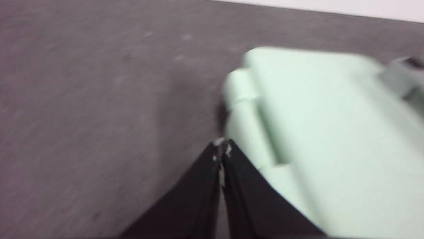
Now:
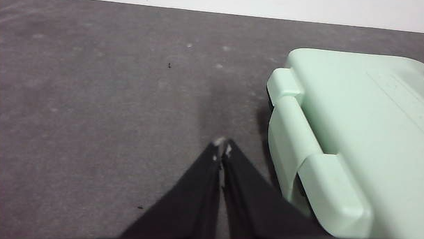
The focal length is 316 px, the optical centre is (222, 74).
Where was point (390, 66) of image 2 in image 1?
[342, 66]
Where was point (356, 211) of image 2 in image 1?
hidden
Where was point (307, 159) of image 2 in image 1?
[260, 169]
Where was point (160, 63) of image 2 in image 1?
[117, 55]
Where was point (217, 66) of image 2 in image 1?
[177, 57]
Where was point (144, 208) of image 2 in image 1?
[100, 215]
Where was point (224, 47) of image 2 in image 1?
[184, 36]
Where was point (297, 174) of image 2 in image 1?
hidden
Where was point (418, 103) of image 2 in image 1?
[364, 107]
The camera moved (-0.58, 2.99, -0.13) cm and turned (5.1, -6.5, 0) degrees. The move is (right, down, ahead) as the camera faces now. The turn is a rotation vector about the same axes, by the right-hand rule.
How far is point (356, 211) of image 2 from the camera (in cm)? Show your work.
Match in image 1: hidden, so can't triangulate
Depth ≈ 17.5 cm
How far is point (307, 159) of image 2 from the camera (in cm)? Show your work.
Match in image 1: (260, 169)
Lens distortion: small
With the camera's turn undone = (260, 169) rotated by (-5.1, 6.5, 0) degrees = (299, 203)
Parallax in y = 203 - 159 = 44 px
Pixels from centre = 203 - 74 = 129 px
Depth = (focal length * move down - pixels from centre * move ahead) / parallax = (316 * 2.99 - 129 * (-0.13)) / 44 = (944.84 - (-16.77)) / 44 = 961.61 / 44 = 21.9 cm
